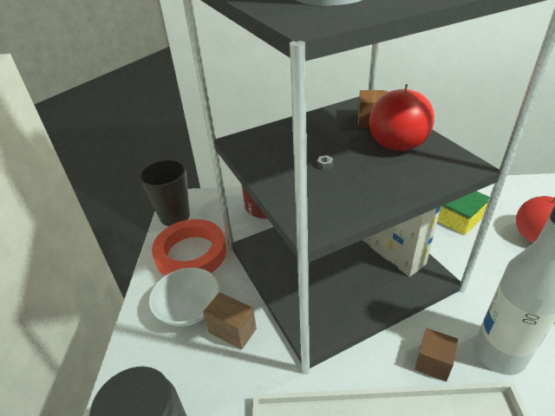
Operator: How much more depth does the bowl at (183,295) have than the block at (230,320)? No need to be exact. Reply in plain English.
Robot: Looks like 0.09 metres.
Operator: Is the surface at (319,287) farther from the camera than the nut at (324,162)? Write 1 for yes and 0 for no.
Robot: 1
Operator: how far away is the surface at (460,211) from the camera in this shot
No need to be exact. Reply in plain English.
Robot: It's about 0.65 metres away.
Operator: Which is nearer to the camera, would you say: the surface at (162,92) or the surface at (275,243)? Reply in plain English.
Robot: Should be the surface at (275,243).
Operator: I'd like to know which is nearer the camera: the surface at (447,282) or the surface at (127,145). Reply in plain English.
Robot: The surface at (447,282) is closer.
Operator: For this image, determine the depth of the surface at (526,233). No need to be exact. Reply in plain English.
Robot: Its depth is about 0.62 metres.
